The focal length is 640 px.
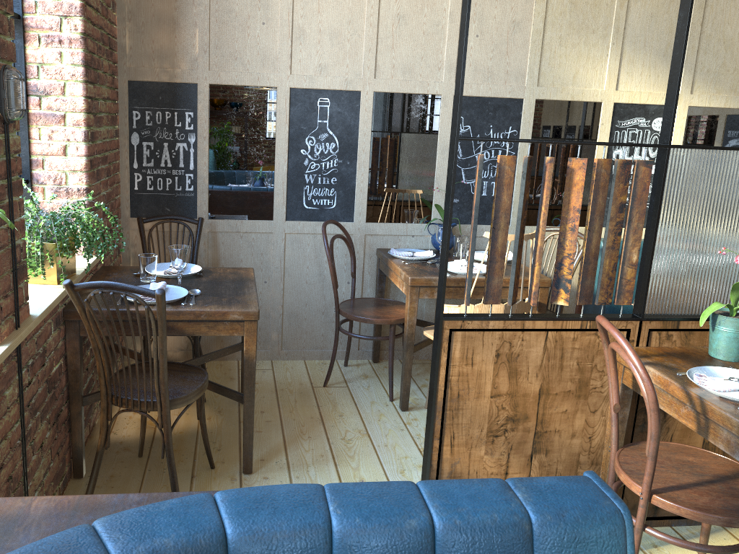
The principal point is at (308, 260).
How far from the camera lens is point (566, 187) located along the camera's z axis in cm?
211

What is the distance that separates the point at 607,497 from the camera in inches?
44.5

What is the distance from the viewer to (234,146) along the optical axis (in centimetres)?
366

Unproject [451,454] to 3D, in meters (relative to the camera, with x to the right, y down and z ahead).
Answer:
(0.51, 0.69, 2.25)

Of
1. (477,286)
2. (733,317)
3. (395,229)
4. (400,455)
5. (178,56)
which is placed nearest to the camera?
(733,317)

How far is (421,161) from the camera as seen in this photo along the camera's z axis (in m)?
3.81

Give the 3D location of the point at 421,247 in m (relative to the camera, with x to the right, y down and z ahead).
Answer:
(0.69, -0.08, 3.92)

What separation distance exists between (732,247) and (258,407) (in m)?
2.20

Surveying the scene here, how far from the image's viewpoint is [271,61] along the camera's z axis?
359cm

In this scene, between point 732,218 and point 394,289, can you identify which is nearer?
point 732,218

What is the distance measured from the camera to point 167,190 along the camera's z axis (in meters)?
3.67

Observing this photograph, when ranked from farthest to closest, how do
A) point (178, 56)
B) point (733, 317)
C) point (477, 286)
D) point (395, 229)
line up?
1. point (395, 229)
2. point (178, 56)
3. point (477, 286)
4. point (733, 317)

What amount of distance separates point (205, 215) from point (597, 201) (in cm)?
224

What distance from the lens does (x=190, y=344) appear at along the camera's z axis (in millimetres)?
3882

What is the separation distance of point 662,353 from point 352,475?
1291mm

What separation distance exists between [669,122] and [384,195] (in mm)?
1885

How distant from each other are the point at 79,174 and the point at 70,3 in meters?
0.71

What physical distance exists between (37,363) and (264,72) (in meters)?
2.14

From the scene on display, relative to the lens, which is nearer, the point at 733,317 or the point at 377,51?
the point at 733,317

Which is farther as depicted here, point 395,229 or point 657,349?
point 395,229

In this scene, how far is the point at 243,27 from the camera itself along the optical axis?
3530mm

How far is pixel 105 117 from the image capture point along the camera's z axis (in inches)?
124

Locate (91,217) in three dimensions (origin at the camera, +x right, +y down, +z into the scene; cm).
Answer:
(-85, -17, 248)
